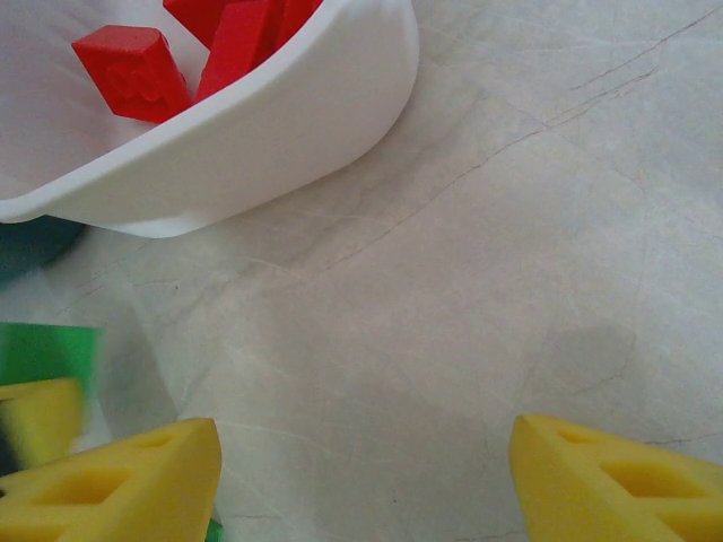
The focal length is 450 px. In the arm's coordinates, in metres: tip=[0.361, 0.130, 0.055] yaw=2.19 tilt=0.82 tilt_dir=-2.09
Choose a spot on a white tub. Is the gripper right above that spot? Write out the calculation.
White tub: pixel (324, 98)
Spot straight below the gripper: (422, 425)
Error right in the image ≈ -0.009 m
Error up in the image ≈ 0.082 m
Image right, in the arm's axes = (cos(yaw), sin(yaw)) = (cos(2.19), sin(2.19)) = (-0.580, 0.814)
Image up, in the arm's axes = (-sin(yaw), cos(yaw)) = (-0.814, -0.580)
Move = error right × image right + error up × image up = -0.009 × (-0.580, 0.814) + 0.082 × (-0.814, -0.580) = (-0.062, -0.055) m
Goal = tip + move = (0.361, 0.130) + (-0.062, -0.055) = (0.299, 0.075) m
Length of the move = √((-0.062)² + (-0.055)²) = 0.083 m
Lined up (within 0.02 m)? 0.083 ≥ 0.02, so no
